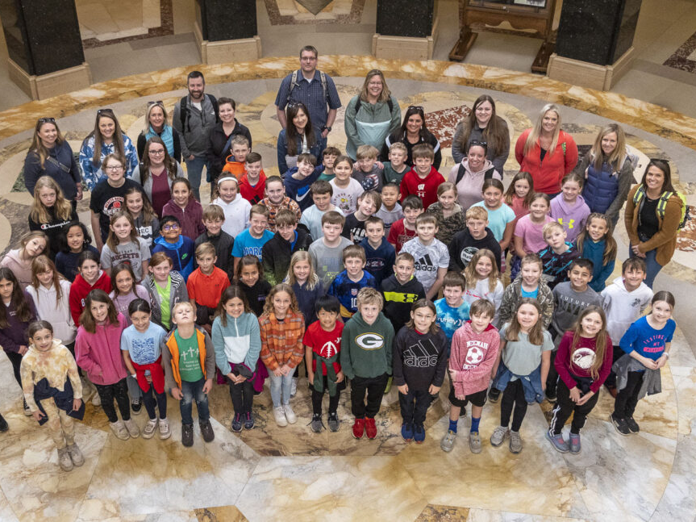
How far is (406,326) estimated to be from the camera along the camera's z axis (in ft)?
18.8

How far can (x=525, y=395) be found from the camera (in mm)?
6029

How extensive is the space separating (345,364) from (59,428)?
225cm

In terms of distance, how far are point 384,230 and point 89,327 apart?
2603mm

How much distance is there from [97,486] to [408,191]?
3.70m

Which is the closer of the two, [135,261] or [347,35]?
[135,261]

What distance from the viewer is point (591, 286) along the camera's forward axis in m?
6.79

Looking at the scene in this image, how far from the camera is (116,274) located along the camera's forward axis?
19.2 feet

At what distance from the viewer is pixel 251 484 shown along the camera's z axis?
5925 millimetres

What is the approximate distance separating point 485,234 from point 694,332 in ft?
8.56

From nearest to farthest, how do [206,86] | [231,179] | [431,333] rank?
1. [431,333]
2. [231,179]
3. [206,86]

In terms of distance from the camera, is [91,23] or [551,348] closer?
[551,348]

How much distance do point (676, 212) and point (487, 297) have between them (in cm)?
194

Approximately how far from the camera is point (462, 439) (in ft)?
20.8

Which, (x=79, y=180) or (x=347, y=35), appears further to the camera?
(x=347, y=35)

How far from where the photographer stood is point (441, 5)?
1469cm

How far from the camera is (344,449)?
6.25 m

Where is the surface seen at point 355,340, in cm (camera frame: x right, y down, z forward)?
(5, 59, 580)

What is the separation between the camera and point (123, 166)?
6929mm

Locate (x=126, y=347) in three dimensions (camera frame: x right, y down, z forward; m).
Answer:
(-1.66, 0.64, 5.74)

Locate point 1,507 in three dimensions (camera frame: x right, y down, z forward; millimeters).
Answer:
(-2596, 1841, 5728)

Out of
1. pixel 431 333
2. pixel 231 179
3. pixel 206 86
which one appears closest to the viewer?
pixel 431 333

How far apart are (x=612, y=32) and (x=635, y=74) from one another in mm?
1178
